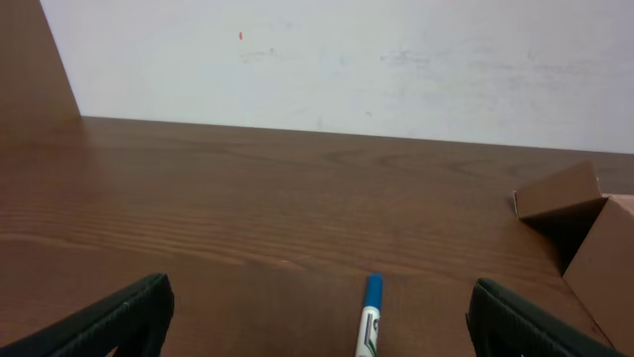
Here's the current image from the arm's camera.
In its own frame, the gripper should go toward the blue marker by 44 millimetres right and 146 millimetres down.
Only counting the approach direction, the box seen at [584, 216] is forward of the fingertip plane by 204 millimetres.
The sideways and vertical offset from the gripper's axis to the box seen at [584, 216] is 270 millimetres right and 104 millimetres down.
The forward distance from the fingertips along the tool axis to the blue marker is 121 millimetres.
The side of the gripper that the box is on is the right.
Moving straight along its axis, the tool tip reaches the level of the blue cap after 162 millimetres.
